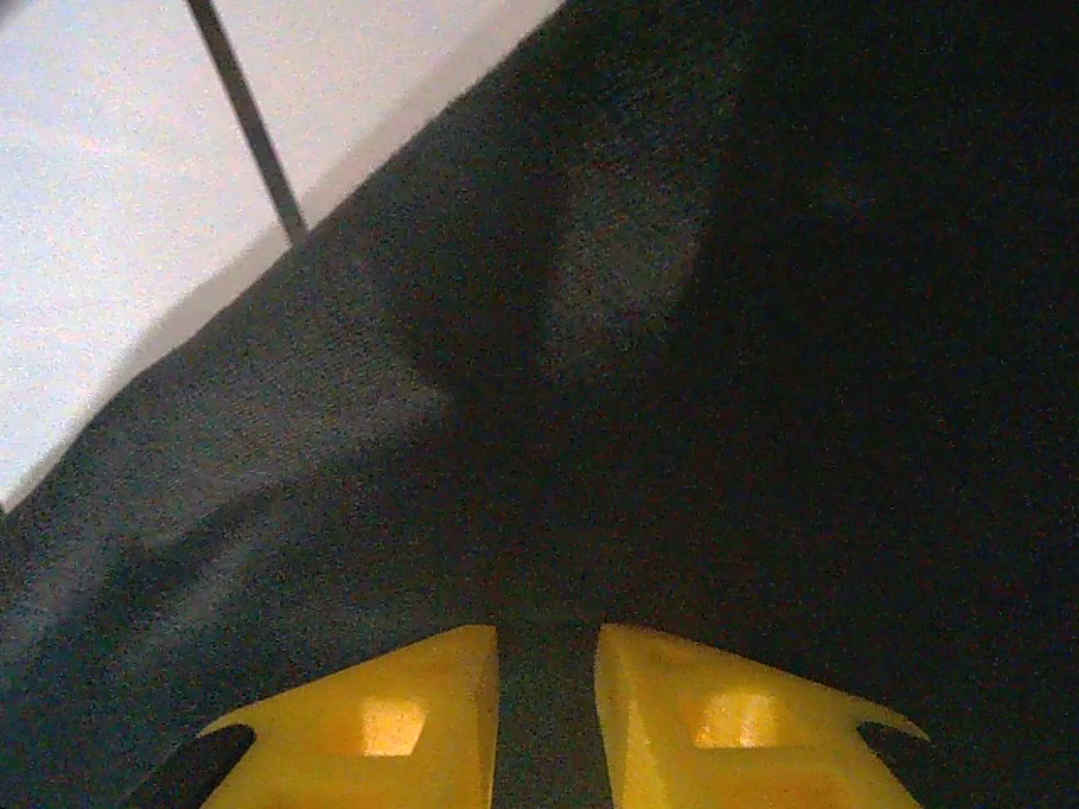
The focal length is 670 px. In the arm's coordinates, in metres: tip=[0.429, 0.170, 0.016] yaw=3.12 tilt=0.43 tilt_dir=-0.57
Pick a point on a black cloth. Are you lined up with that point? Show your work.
Black cloth: at (683, 344)
Going straight down, the gripper lands at: (553, 657)
Error right in the picture ≈ 0.017 m
Error up in the picture ≈ 0.044 m
Picture right, in the arm's axes = (cos(yaw), sin(yaw)) = (cos(3.12), sin(3.12)) = (-1.000, 0.022)
Picture up, in the arm's axes = (-sin(yaw), cos(yaw)) = (-0.022, -1.000)
Move = error right × picture right + error up × picture up = 0.017 × (-1.000, 0.022) + 0.044 × (-0.022, -1.000) = (-0.018, -0.044) m
Target = tip + move = (0.429, 0.170) + (-0.018, -0.044) = (0.411, 0.126) m
Length of the move = √((-0.018)² + (-0.044)²) = 0.048 m
Lined up (within 0.02 m)? 0.048 ≥ 0.02, so no
